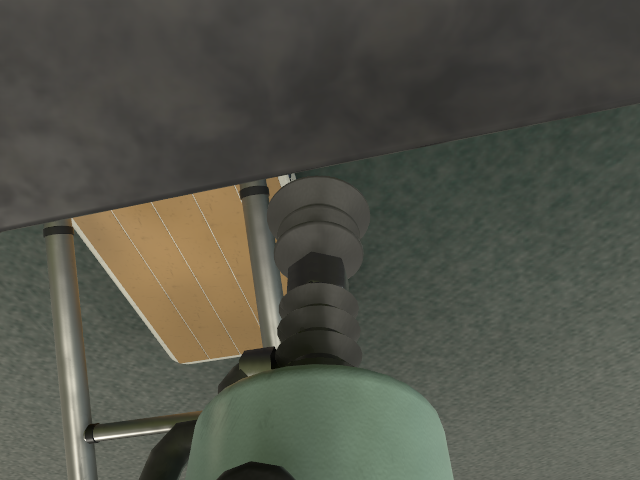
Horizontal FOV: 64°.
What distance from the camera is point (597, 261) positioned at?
144.8 cm

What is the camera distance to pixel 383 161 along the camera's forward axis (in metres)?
1.221

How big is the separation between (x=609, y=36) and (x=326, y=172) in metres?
0.964

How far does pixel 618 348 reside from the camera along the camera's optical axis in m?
1.727

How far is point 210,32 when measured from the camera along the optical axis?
0.287 metres

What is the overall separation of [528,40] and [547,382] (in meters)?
1.836

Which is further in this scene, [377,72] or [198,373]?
[198,373]

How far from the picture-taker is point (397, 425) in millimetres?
67

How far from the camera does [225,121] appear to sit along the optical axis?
325 mm

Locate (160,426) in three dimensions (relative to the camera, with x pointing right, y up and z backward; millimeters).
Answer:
(-297, -348, -962)

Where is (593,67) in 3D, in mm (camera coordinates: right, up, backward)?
(160, 101, -302)

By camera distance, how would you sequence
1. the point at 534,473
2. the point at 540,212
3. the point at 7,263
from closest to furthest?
the point at 540,212 → the point at 7,263 → the point at 534,473

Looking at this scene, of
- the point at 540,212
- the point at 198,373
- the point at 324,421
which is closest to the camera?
the point at 324,421

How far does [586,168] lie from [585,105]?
40.83 inches

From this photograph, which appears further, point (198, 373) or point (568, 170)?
point (198, 373)

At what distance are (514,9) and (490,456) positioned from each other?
7.698 feet

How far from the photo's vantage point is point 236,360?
1767 millimetres

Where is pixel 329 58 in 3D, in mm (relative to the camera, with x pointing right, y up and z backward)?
(5, 105, -298)

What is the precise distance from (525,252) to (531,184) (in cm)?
23.7

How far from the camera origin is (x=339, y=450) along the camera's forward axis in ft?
0.204

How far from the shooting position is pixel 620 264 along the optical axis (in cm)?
145.7

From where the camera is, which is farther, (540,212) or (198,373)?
(198,373)

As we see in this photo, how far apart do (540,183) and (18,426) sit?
2123 millimetres
